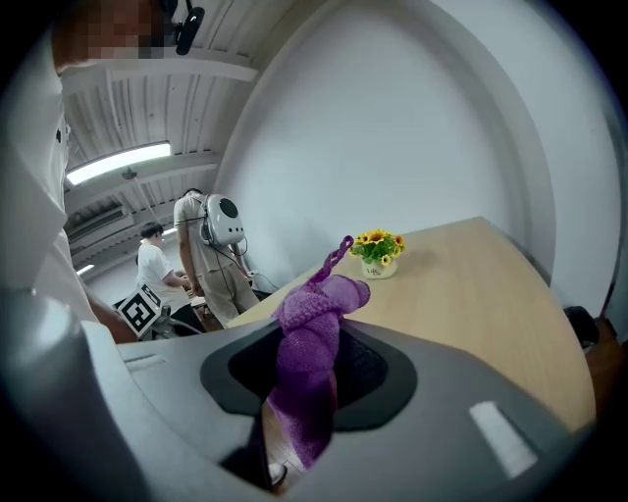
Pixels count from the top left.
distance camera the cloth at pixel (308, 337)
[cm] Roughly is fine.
Around 8 cm.

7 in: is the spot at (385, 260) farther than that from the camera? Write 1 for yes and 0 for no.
1

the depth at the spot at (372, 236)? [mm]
About 459 mm.

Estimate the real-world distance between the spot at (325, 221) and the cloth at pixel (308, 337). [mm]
1175 mm

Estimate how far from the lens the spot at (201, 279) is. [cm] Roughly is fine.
Its depth is about 92 cm.

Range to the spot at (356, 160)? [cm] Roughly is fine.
It's about 86 cm away.

